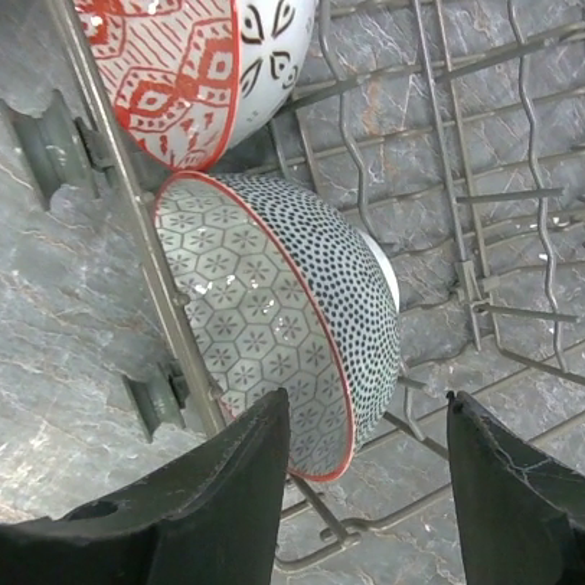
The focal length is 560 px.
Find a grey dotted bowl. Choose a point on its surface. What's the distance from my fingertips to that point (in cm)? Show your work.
Where the fingertips would meet: pixel (367, 411), depth ≈ 14.9 cm
Grey dotted bowl: pixel (275, 309), depth ≈ 15.5 cm
Forward = object depth - fingertip depth = 15.5 - 14.9 = 0.6 cm
Right of the fingertips ≈ -2.5 cm
Down from the fingertips ≈ -2.7 cm
Straight-line distance = √(forward² + right² + down²) = √(0.6² + (-2.5)² + (-2.7)²) = 3.7 cm
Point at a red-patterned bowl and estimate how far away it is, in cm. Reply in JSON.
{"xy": [189, 65], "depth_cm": 14.2}
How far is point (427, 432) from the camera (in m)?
0.325
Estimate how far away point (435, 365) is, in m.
0.317
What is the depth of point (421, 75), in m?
0.277
